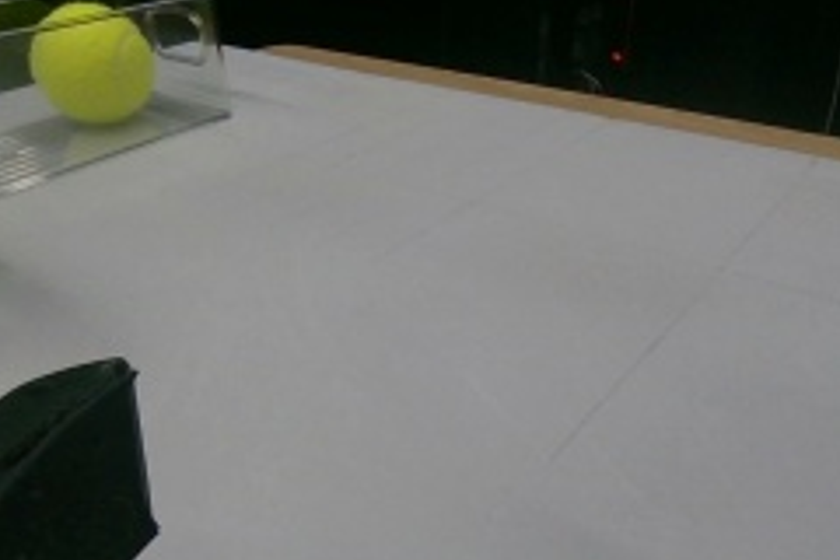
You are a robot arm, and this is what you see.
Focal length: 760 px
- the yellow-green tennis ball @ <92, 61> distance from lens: 15 in
